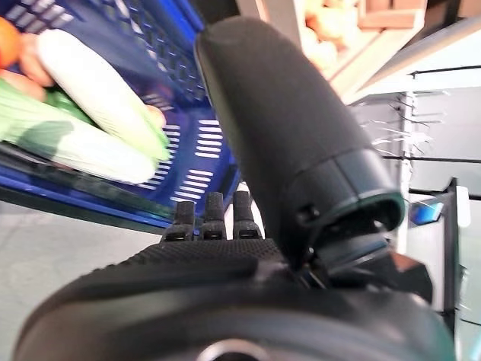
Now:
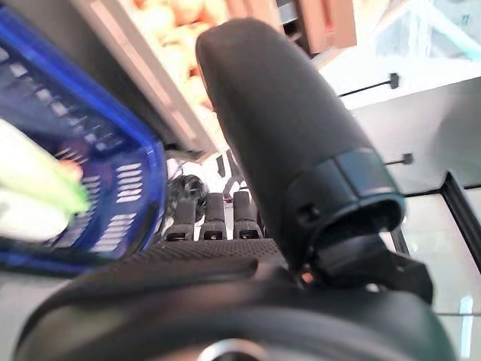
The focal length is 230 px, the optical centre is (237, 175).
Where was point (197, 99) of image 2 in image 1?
hidden
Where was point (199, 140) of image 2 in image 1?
hidden
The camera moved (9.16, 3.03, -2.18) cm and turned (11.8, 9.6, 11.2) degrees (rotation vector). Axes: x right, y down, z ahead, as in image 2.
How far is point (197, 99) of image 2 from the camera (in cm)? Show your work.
Match in image 1: hidden, so can't triangulate
Estimated depth ~ 49.2 cm
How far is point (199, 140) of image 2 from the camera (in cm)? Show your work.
Match in image 1: hidden, so can't triangulate
Estimated depth ~ 54.1 cm
